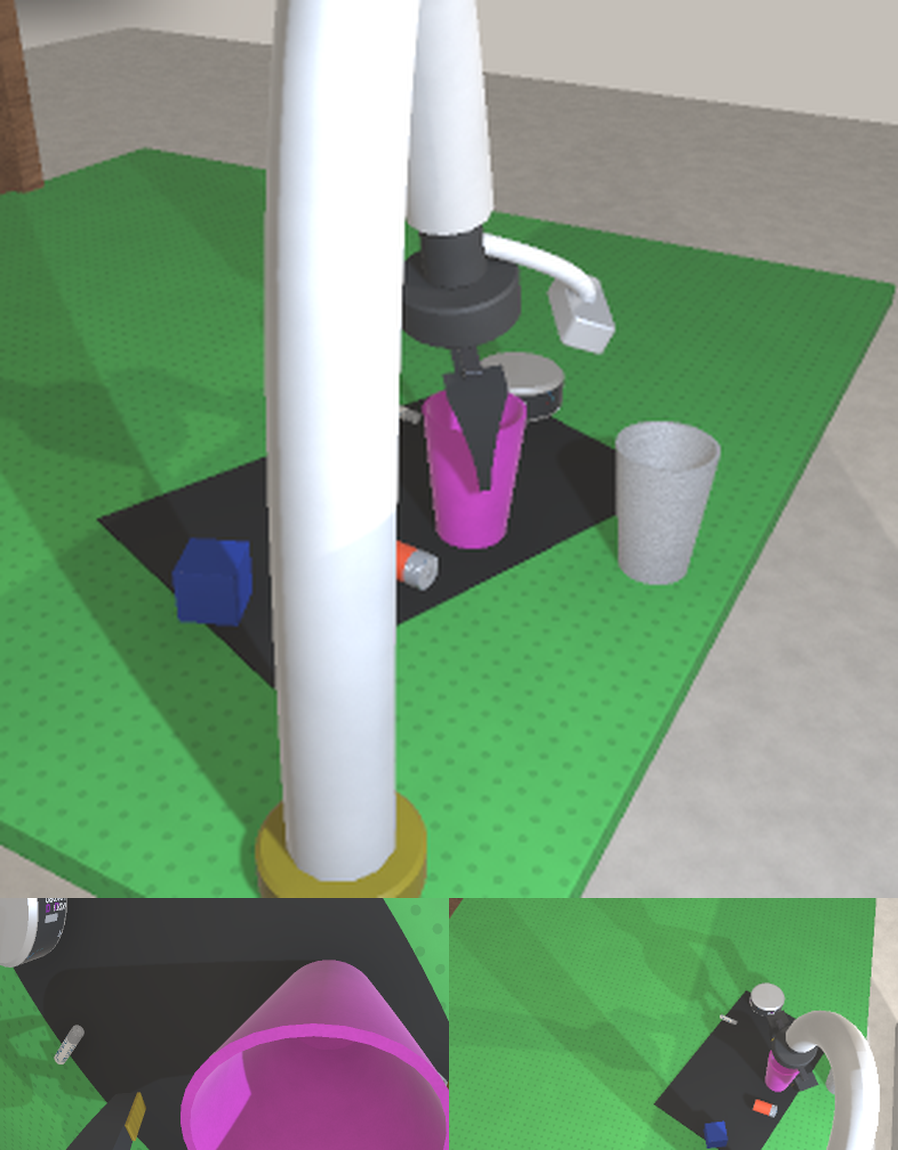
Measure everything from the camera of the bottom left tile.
In the tool frame, the can is offset from the fingertips by 0.160 m left, 0.056 m up and 0.091 m forward.
The approach-axis offset between the TCP and the cup at pixel (x=320, y=1098) is 0.031 m.
Compared with the jaws, the cup at pixel (x=320, y=1098) is off to the right.
In gripper coordinates, the vertical delta from the gripper's pointing axis to the cup at pixel (x=320, y=1098) is 0.033 m down.
